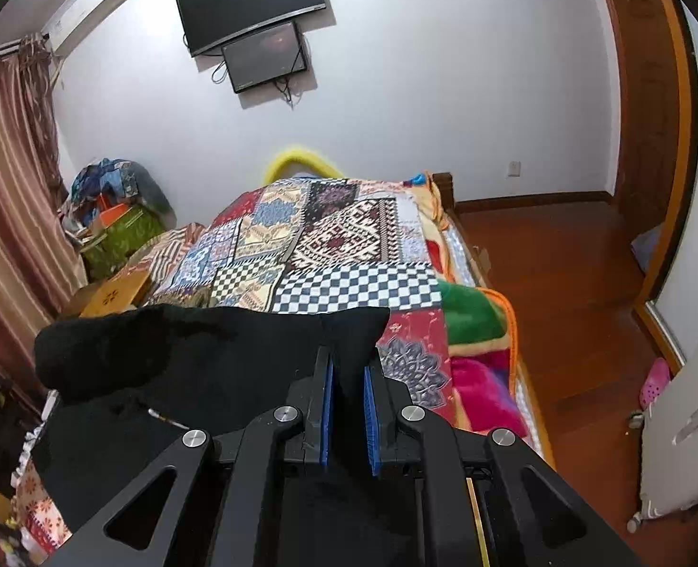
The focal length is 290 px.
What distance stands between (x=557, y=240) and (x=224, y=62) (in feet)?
6.37

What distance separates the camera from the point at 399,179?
4.994 ft

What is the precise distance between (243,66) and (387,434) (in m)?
1.55

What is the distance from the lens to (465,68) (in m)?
1.10

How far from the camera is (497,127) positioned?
1282 mm

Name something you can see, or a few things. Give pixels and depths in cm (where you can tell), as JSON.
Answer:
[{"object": "brown wooden floor", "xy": [566, 275], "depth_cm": 103.5}, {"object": "television", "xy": [253, 8]}, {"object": "bed", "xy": [333, 236], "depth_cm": 56.8}, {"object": "pants", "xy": [200, 351]}]

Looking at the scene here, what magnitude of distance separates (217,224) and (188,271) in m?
0.18

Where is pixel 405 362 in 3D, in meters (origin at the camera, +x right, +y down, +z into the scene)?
(0.068, 0.094, 0.339)

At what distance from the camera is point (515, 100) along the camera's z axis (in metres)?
1.17

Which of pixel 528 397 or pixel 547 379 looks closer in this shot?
pixel 528 397

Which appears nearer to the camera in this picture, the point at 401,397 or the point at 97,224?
the point at 401,397

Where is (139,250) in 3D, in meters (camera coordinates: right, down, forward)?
(-0.962, -0.156, 1.093)

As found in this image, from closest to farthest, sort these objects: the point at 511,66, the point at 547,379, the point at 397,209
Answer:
1. the point at 397,209
2. the point at 547,379
3. the point at 511,66

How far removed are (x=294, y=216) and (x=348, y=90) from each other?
945mm

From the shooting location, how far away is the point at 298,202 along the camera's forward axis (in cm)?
74.8

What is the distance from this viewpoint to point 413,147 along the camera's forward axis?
1.40 meters

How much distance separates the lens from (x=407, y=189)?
0.82 meters

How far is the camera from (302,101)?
125.5 cm
